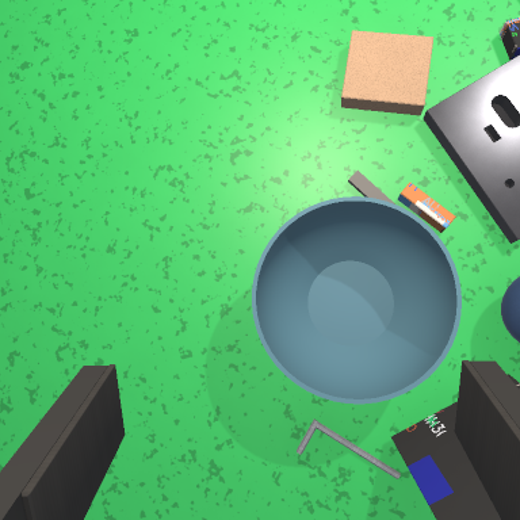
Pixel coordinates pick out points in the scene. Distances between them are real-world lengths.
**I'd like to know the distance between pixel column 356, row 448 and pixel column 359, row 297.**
About 13.0 centimeters

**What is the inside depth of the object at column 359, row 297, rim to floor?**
About 7.2 centimeters

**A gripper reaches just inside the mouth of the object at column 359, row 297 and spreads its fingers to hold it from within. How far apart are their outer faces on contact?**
About 14.7 centimeters

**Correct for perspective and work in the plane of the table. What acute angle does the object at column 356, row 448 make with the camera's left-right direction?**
About 31 deg

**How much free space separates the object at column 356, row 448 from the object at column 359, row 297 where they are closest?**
About 5.2 centimeters

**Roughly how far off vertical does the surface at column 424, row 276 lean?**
About 30 deg

